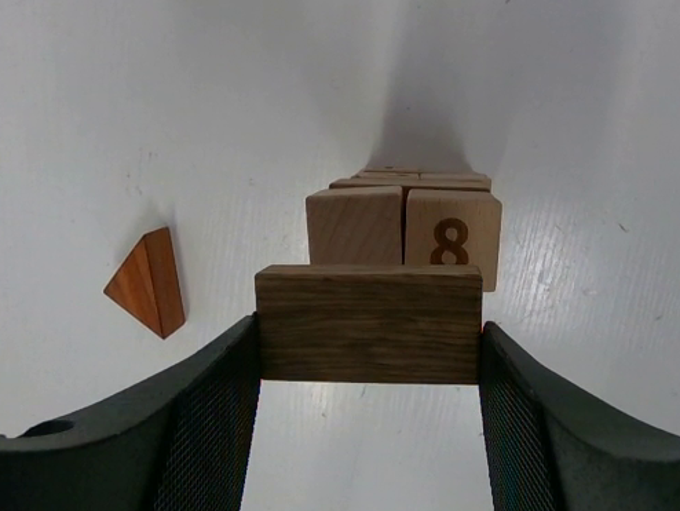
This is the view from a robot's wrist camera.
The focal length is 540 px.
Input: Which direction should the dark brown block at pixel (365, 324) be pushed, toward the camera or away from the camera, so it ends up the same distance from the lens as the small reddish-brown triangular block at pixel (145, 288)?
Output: away from the camera
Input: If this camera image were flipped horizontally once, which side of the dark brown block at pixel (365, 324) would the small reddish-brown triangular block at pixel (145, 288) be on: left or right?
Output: right
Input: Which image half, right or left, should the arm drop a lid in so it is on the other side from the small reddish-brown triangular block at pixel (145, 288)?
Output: right
